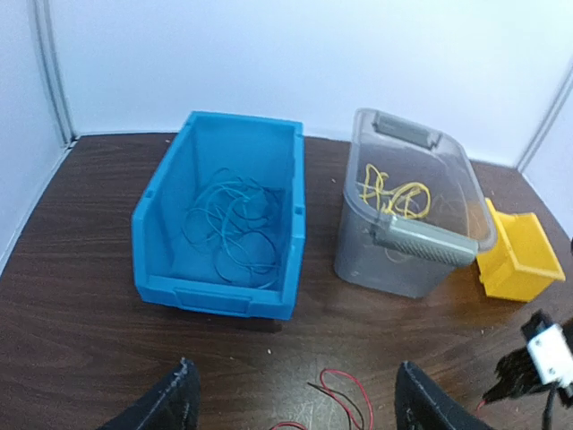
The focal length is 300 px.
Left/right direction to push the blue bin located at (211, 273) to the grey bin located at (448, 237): right.
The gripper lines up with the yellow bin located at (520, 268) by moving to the right.
